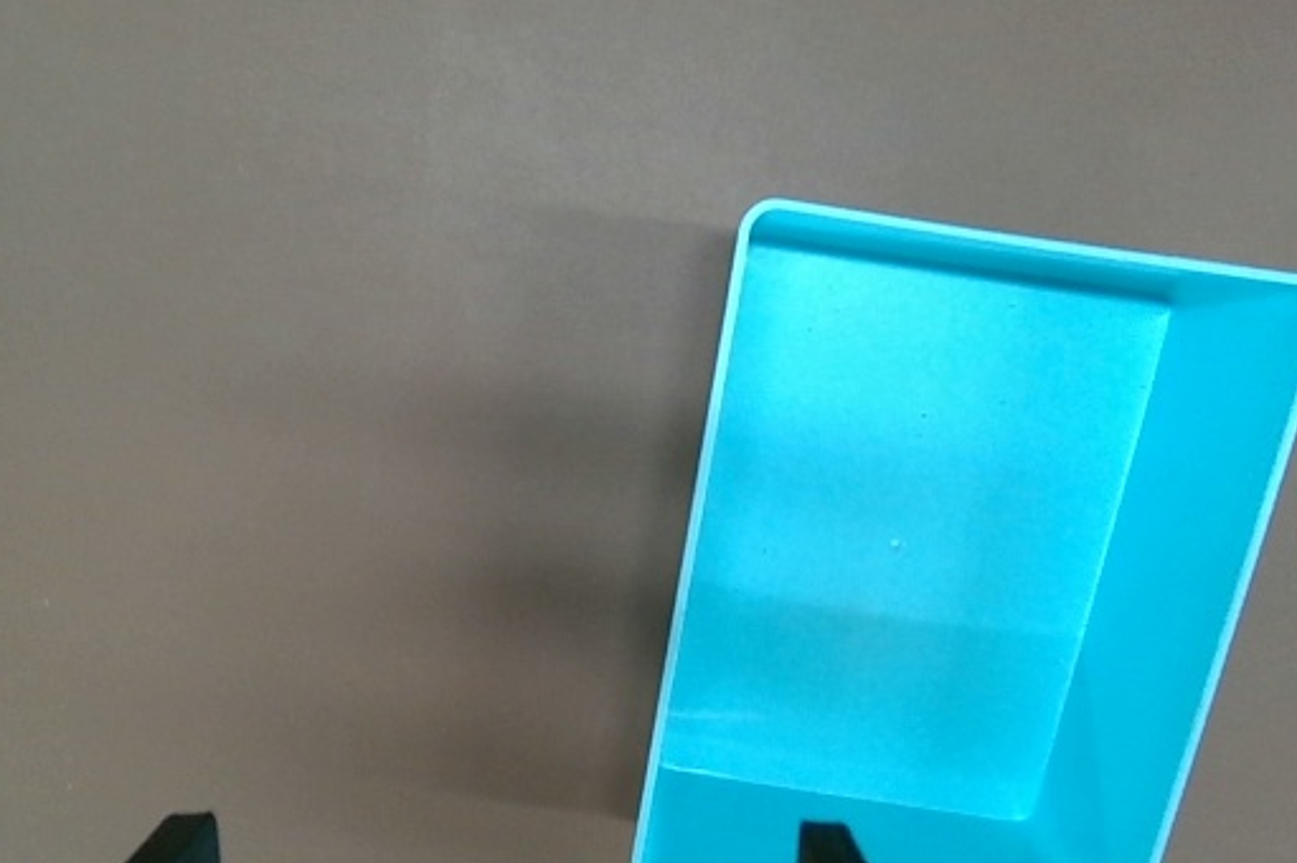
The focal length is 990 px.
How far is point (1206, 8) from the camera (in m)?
0.461
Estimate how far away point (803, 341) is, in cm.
50.6
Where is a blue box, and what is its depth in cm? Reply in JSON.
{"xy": [996, 453], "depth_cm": 51.4}
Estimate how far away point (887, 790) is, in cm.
56.0
